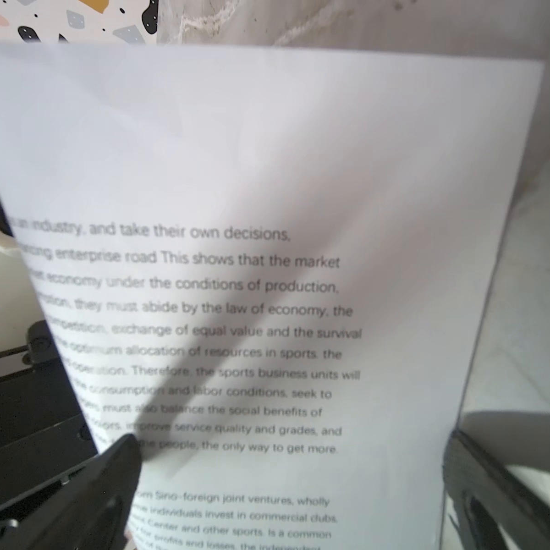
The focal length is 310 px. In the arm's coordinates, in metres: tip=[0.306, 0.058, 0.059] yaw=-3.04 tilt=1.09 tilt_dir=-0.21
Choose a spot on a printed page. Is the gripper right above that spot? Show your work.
Printed page: at (230, 312)
Going straight down, the gripper lands at: (291, 446)
Offset right in the image: about -0.006 m
Offset up in the image: about 0.042 m
Image right, in the arm's axes = (cos(yaw), sin(yaw)) = (cos(-3.04), sin(-3.04)) = (-0.995, -0.101)
Image up, in the arm's axes = (-sin(yaw), cos(yaw)) = (0.101, -0.995)
Move = offset right * image right + offset up * image up = -0.006 * (-0.995, -0.101) + 0.042 * (0.101, -0.995) = (0.010, -0.041) m
Target = tip + move = (0.306, 0.058) + (0.010, -0.041) = (0.316, 0.017) m
Length of the move = sqrt(0.010^2 + (-0.041)^2) = 0.042 m
Lined up (within 0.02 m)? 0.042 >= 0.02, so no
